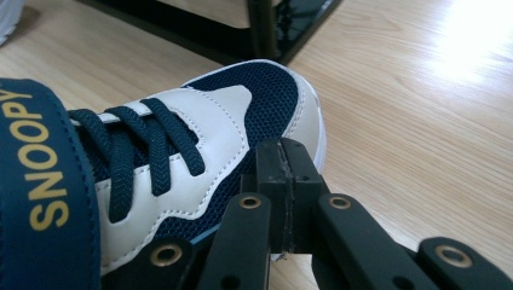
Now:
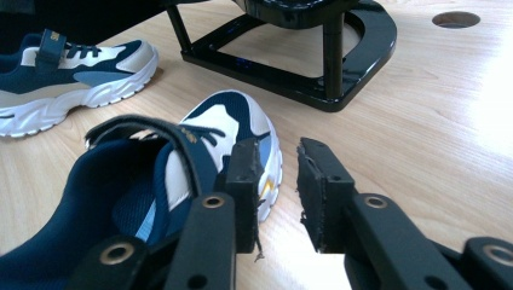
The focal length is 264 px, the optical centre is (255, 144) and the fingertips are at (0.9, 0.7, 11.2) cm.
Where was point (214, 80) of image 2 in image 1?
[112, 31]
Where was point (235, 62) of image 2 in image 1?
[140, 4]
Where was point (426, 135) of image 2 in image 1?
[384, 116]
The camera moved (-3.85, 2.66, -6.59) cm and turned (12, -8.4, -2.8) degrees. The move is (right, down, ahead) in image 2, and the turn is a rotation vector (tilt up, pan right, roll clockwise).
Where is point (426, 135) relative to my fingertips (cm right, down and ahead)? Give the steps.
Match in image 1: (384, 116)
Lens distortion: small
Corrected for the turn = (384, 116) rotated by (-12, 8.4, 2.8) degrees = (436, 180)
Parallax in y = 180 − 135 = 45 px
Pixels from centre = 180 − 144 = 36 px
Depth = (focal length × move down − pixels from centre × move ahead) / parallax = (264 × 2.66 − 36 × (-6.59)) / 45 = (702.24 − (-237.24)) / 45 = 939.48 / 45 = 20.9 cm
Right of the camera = (x − centre x) × depth / focal length = (426 − 255) × 20.9 / 264 = 13.5 cm
Down from the camera = (y − centre y) × depth / focal length = (135 − 144) × 20.9 / 264 = -0.7 cm
Offset = (right, down, depth) − fingertips = (13.5, -0.7, 20.9) − (0.9, 0.7, 11.2) = (12.6, -1.4, 9.7) cm
Between the fingers? no
